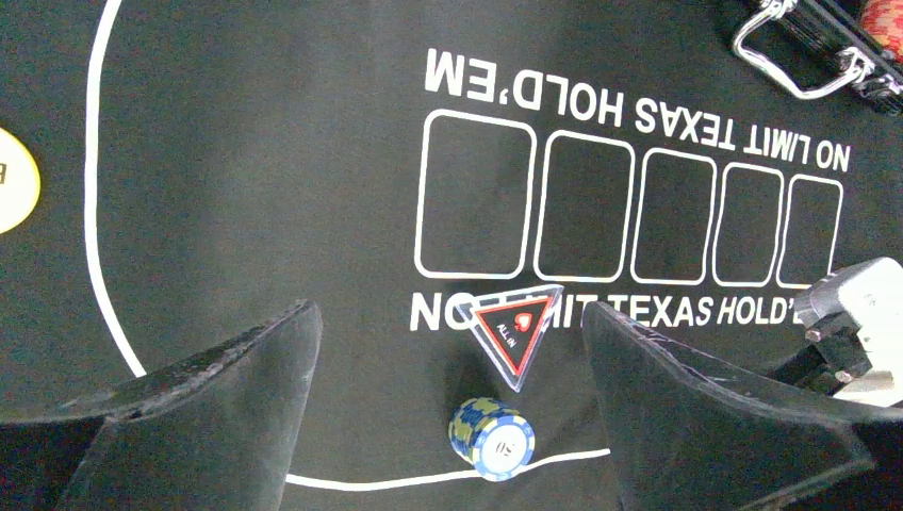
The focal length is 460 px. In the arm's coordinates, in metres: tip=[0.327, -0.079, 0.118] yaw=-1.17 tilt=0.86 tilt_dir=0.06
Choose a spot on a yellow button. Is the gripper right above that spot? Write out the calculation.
Yellow button: pixel (13, 182)
Spot straight below the gripper: (376, 272)
Offset right in the picture ≈ -0.152 m
Offset up in the picture ≈ 0.044 m
Picture right, in the arm's axes = (cos(yaw), sin(yaw)) = (cos(-1.17), sin(-1.17)) = (0.390, -0.921)
Picture up, in the arm's axes = (-sin(yaw), cos(yaw)) = (0.921, 0.390)
Move = offset right × picture right + offset up × picture up = -0.152 × (0.390, -0.921) + 0.044 × (0.921, 0.390) = (-0.019, 0.157) m
New position = tip + move = (0.327, -0.079) + (-0.019, 0.157) = (0.308, 0.078) m
Distance to move = √((-0.019)² + 0.157²) = 0.158 m
Lined up (within 0.02 m)? 0.158 ≥ 0.02, so no
